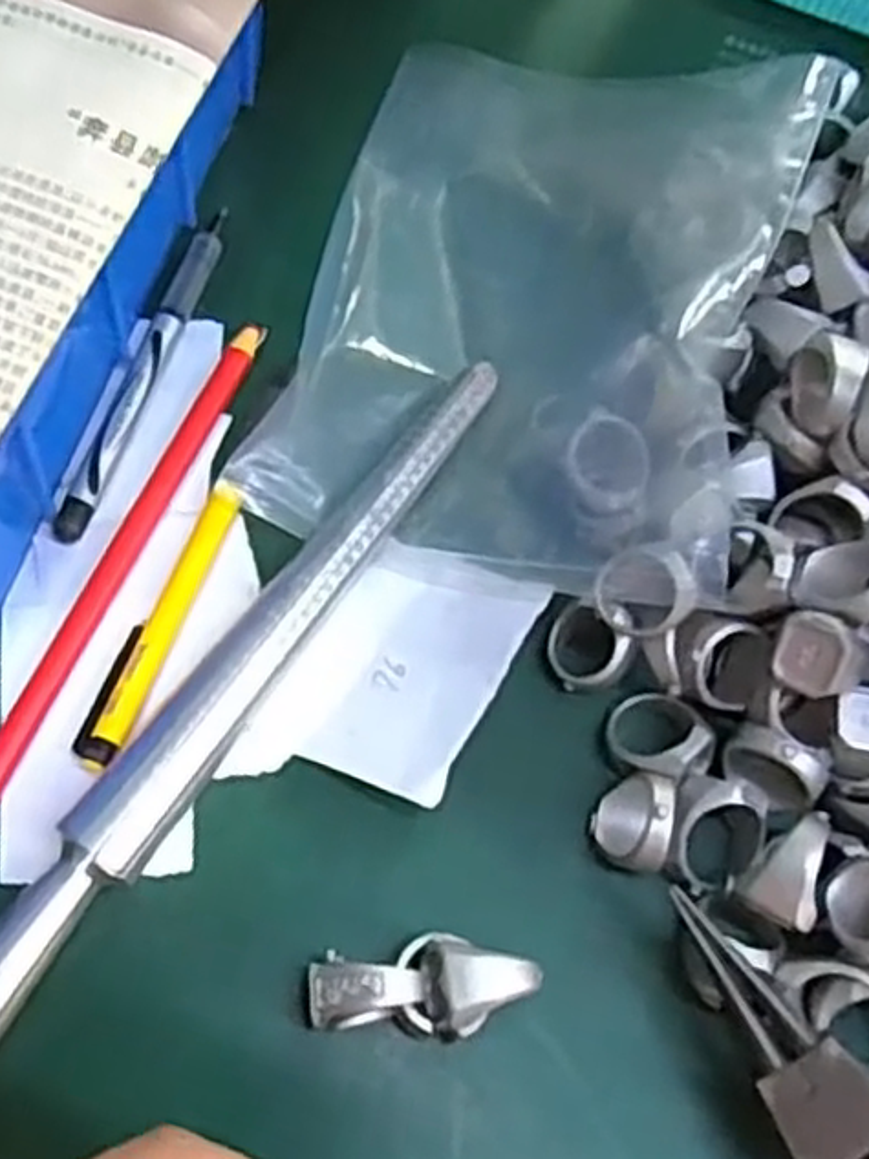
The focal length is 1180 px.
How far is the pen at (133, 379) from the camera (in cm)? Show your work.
Edges: (222, 210), (59, 542)
Physical size parallel to the image plane ~ 10.9 cm
Size in pixels = sqrt((222 - 59)**2 + (542 - 210)**2) = 370 px
Distance from the camera = focal length * physical size / size in pixels = 1180 * 10.9 / 370 = 34.8 cm
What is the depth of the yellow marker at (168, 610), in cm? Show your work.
Edges: (228, 486), (90, 765)
Physical size parallel to the image plane ~ 8.4 cm
Size in pixels = sqrt((228 - 90)**2 + (765 - 486)**2) = 311 px
Distance from the camera = focal length * physical size / size in pixels = 1180 * 8.4 / 311 = 31.9 cm
